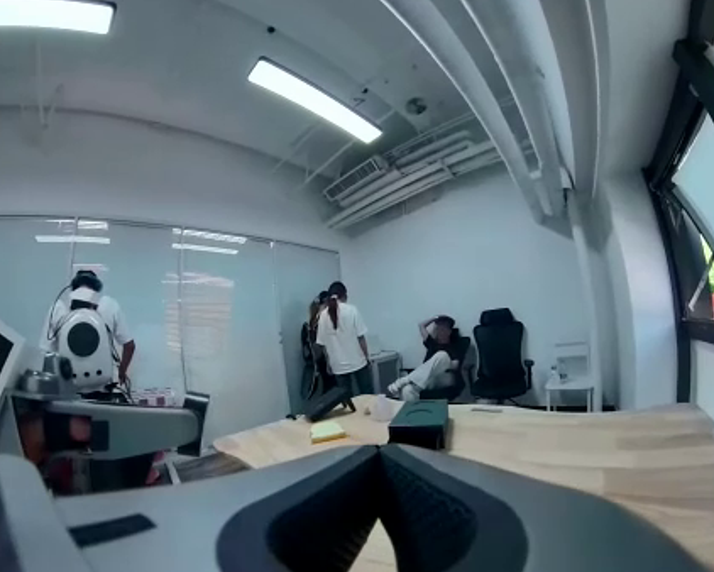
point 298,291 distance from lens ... 11 ft
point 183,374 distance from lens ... 8 ft
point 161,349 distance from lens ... 7 ft
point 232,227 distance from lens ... 10 ft
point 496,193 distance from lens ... 9 ft
